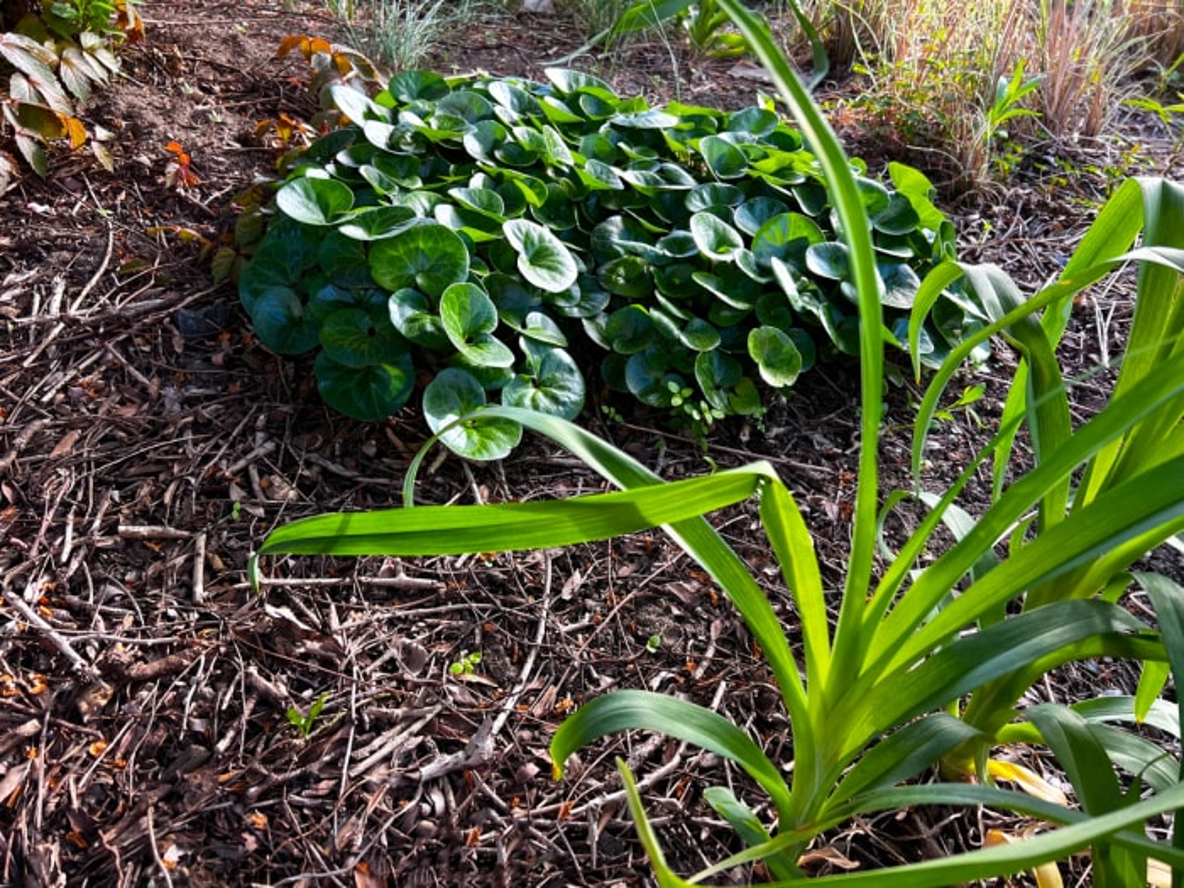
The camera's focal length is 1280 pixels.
Operator: Where along the depth axis is the green heart-shaped leaf located at x=420, y=259, counting from the camera in m? Reply in plain English.
Robot: Approximately 0.965 meters.
Operator: What's the distance to the twig on ground located at x=200, y=569 from the camera position in m? Reply in plain English.
Robot: 0.857 meters or so.
Operator: Compared with the small stick located at x=151, y=531, is the clump of ground cover plants located at x=574, y=252 closer to the camera?
Robot: no
Operator: Please report the distance between the lens and the surface at x=16, y=555. (Unit: m) Reply in plain English.
Robot: It's 0.853 meters away.
Operator: does the surface at x=696, y=396 sit further than 2 meters away from the lens
Robot: no
Operator: How far does the surface at x=648, y=217 lie from the point of view of this shot in m? Reply in plain English.
Robot: It's about 1.099 meters away.
Operator: How far is the green heart-shaped leaf located at x=420, y=259 from the twig on ground located at x=200, y=569 in m? Reply in plain English.
Robot: approx 0.281 meters
Operator: What depth would a depth sensor at the camera report for the surface at x=212, y=97 in m? Reply in plain English.
Robot: 1.259 meters from the camera.
